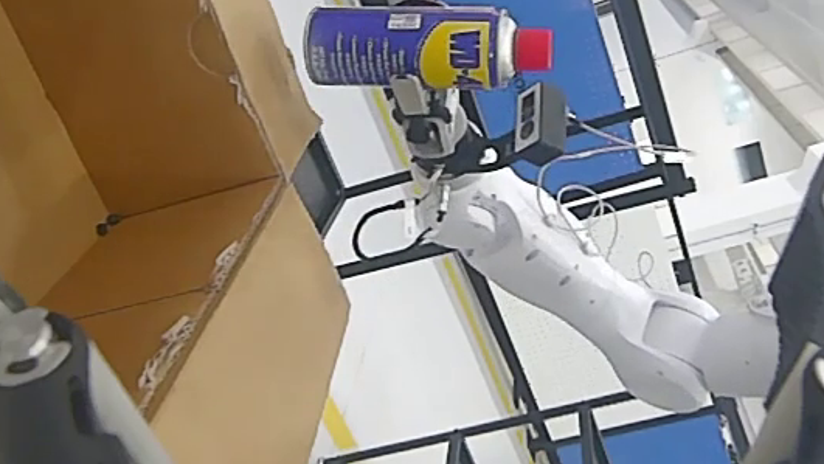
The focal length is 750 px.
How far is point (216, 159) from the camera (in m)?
0.57
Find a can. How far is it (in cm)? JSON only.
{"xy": [449, 48], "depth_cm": 58.0}
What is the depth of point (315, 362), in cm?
51.1
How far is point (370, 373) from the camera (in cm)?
266.1
